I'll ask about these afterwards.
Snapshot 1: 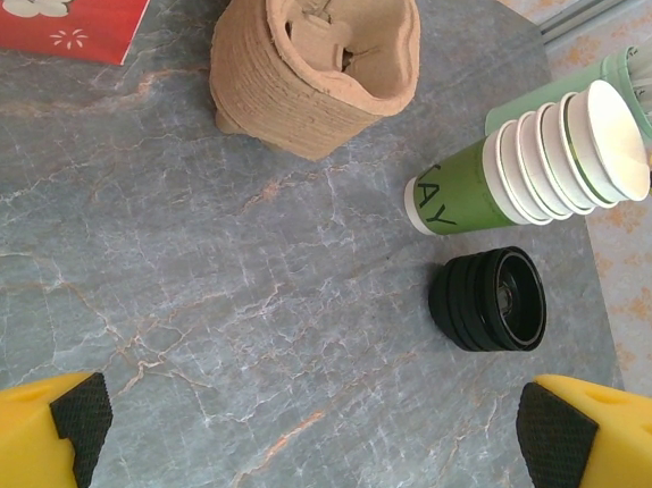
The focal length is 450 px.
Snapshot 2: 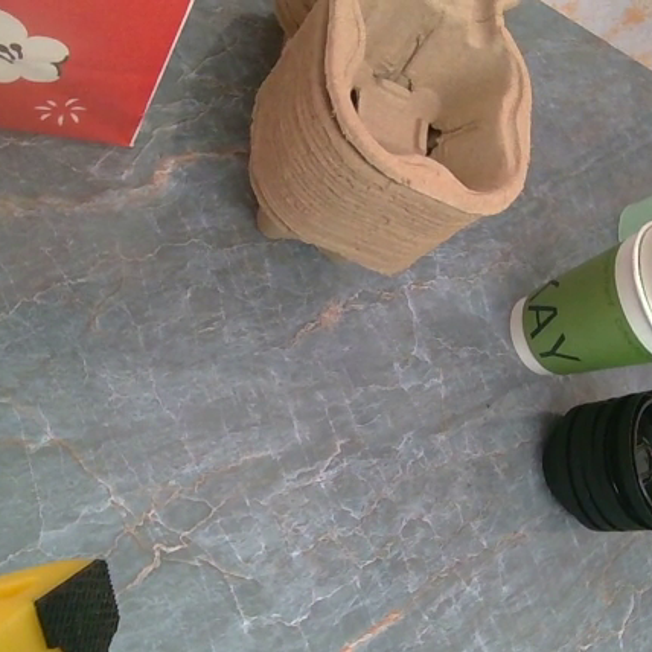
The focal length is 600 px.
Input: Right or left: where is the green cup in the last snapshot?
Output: Right
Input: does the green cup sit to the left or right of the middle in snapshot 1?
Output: Right
